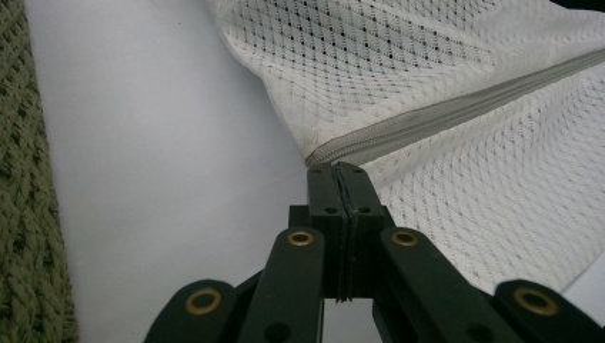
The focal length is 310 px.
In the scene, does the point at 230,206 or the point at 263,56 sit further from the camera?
the point at 263,56

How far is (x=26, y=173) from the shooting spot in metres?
0.130

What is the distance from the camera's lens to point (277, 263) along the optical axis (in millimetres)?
64

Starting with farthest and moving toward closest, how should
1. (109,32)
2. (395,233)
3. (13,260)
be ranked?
(109,32) → (13,260) → (395,233)

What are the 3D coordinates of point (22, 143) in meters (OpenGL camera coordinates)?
(-0.128, 0.013, -0.140)

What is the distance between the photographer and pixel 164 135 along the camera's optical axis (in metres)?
0.184

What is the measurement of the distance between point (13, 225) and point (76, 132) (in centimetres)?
8.9

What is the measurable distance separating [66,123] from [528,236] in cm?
26.5

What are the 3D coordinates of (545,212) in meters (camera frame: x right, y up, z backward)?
(0.135, -0.022, -0.170)

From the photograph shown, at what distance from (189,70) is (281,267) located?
203mm

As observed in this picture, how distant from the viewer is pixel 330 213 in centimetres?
8.3

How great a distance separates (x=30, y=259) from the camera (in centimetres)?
10.7

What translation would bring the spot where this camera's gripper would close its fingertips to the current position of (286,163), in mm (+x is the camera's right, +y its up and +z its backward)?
(-19, 12, -65)

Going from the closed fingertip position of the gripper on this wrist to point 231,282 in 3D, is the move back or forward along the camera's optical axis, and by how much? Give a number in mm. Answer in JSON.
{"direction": "forward", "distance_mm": 21}

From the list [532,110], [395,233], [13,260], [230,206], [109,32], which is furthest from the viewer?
[109,32]

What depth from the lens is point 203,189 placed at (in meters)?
0.163

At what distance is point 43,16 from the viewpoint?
0.251 meters

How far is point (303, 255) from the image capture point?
67 millimetres

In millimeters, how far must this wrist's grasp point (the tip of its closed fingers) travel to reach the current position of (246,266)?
56

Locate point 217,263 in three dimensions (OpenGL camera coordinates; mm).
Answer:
(-38, -41, -139)

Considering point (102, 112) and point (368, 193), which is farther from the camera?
point (102, 112)

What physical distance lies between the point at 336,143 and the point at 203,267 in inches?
3.19

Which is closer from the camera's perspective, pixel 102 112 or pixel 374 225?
pixel 374 225

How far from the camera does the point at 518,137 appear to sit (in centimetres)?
19.9

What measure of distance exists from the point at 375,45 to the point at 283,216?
11.8 centimetres

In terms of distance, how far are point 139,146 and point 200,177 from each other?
0.043 m

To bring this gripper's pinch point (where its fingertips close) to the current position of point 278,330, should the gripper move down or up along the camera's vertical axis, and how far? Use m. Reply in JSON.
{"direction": "down", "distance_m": 0.018}
